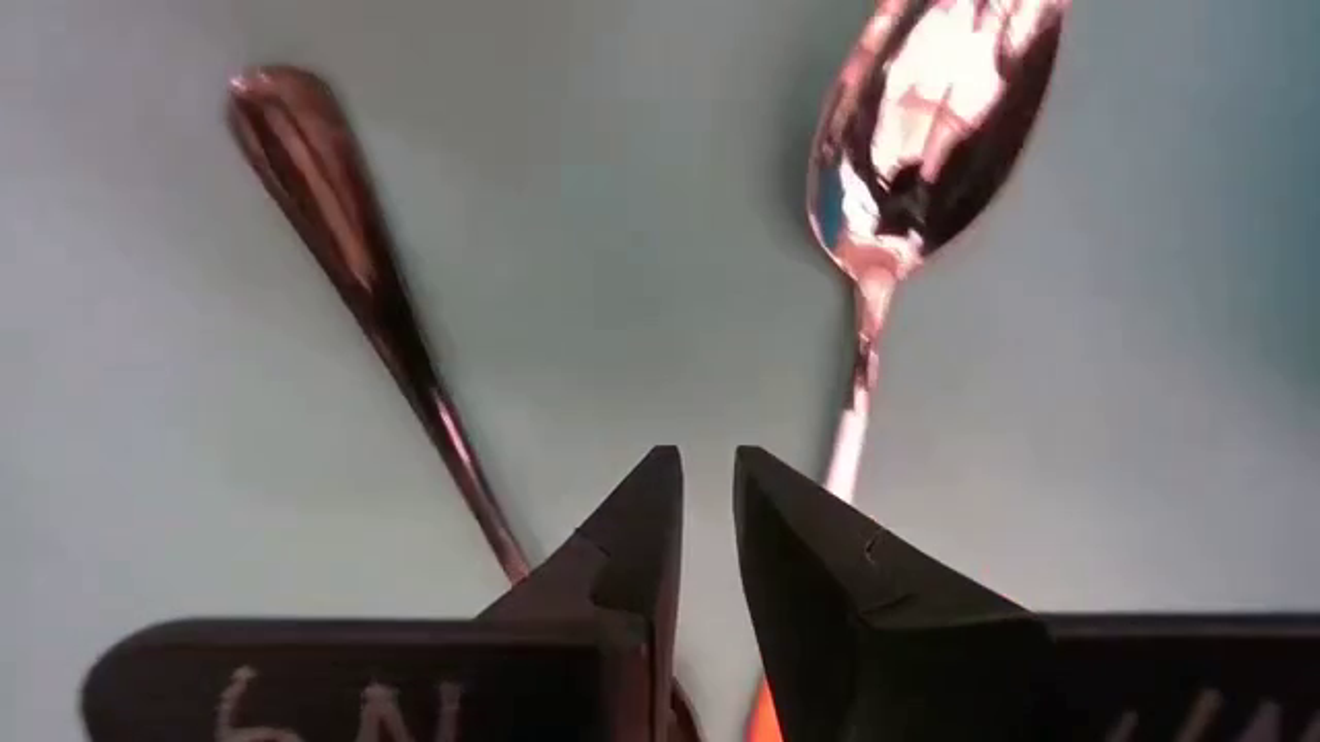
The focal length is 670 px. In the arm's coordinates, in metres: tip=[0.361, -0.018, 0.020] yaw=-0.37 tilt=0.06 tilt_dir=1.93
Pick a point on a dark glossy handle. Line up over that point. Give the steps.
Dark glossy handle: pixel (364, 268)
Where the gripper would land: (715, 415)
Error right in the picture ≈ -0.064 m
Error up in the picture ≈ 0.031 m
Picture right, in the arm's axes = (cos(yaw), sin(yaw)) = (cos(-0.37), sin(-0.37)) = (0.932, -0.362)
Picture up, in the arm's axes = (-sin(yaw), cos(yaw)) = (0.362, 0.932)
Move = error right × picture right + error up × picture up = -0.064 × (0.932, -0.362) + 0.031 × (0.362, 0.932) = (-0.048, 0.052) m
Goal = tip + move = (0.361, -0.018) + (-0.048, 0.052) = (0.313, 0.034) m
Length of the move = √((-0.048)² + 0.052²) = 0.071 m
Lined up to begin with (within 0.02 m)? 0.071 ≥ 0.02, so no
